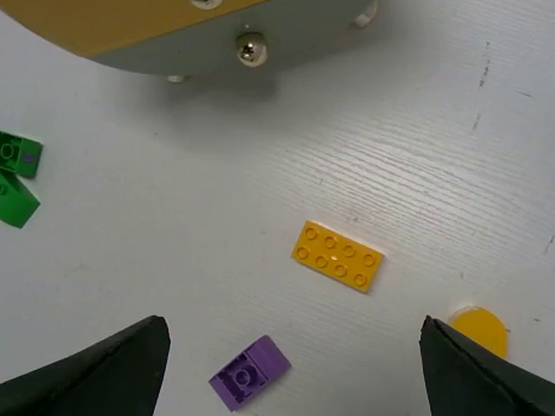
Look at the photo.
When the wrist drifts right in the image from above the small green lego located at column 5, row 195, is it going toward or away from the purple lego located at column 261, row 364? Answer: toward
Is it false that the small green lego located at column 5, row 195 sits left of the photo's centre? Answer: no
